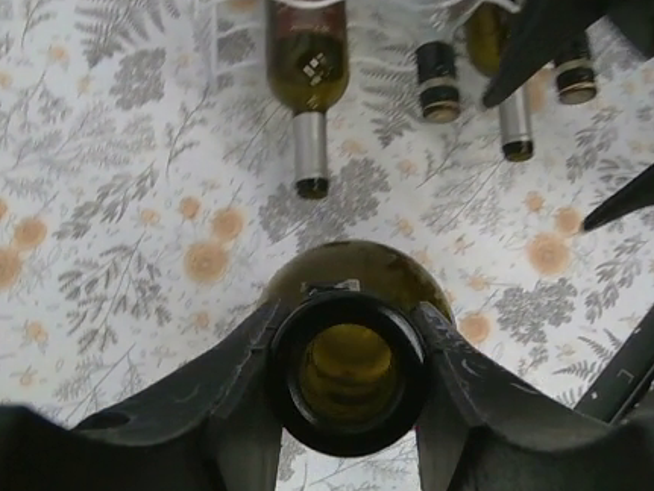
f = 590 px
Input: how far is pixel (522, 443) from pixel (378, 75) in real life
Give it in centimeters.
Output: I'd say 58.3 cm.
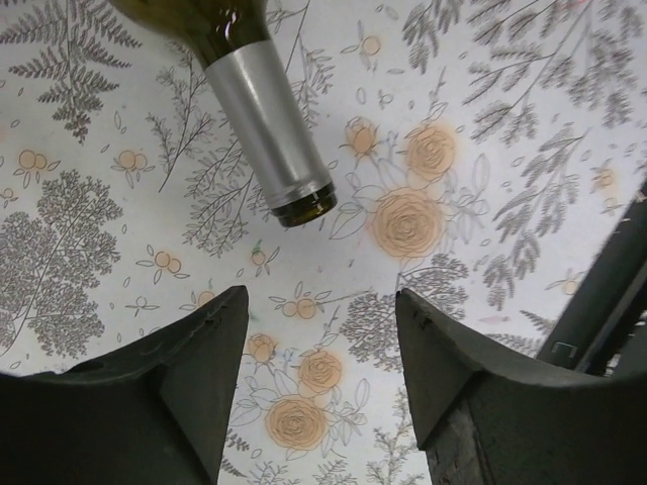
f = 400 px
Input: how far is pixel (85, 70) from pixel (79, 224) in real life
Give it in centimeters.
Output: I'd say 8.8 cm.
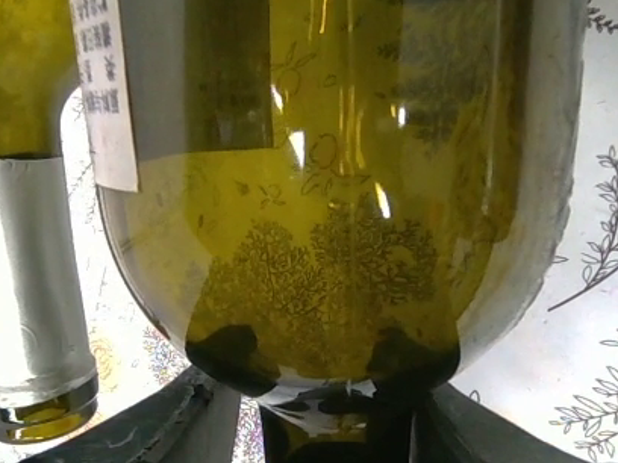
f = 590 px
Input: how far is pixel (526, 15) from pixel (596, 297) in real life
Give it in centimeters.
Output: I'd say 9.6 cm.
